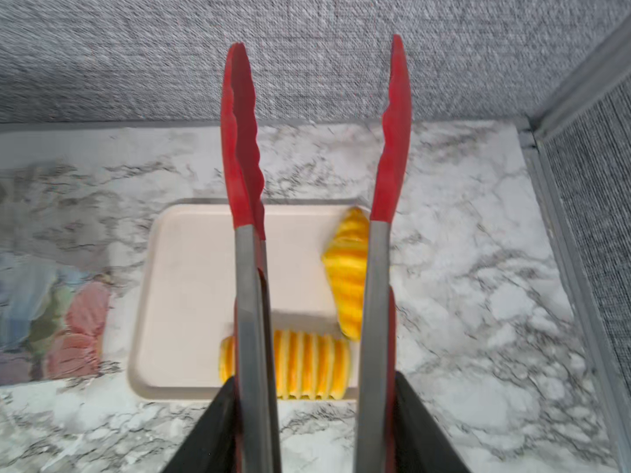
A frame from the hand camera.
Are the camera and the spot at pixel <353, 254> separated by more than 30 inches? no
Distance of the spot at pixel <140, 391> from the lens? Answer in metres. 0.337
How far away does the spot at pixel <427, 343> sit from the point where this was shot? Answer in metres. 0.369
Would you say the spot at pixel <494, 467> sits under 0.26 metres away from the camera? no
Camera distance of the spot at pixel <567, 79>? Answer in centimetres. 43.2
